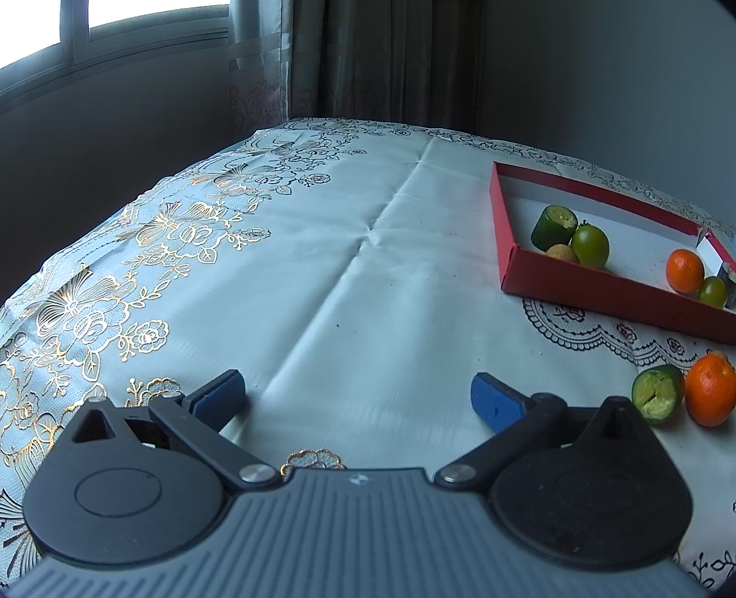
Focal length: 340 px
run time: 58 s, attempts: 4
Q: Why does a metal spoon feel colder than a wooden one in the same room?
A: Metal conducts heat away from your hand faster than wood does.
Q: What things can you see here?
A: Gripper, patterned cloth, red-edged box, orange and green produce, curtain, window
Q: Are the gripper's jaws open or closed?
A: Open
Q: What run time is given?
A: 58 s
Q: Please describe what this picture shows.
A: A gripper with two jaws is over a pale cloth with a floral pattern, with a red-edged box and some orange and green produce on the right.
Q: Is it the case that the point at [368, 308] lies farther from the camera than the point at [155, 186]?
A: no
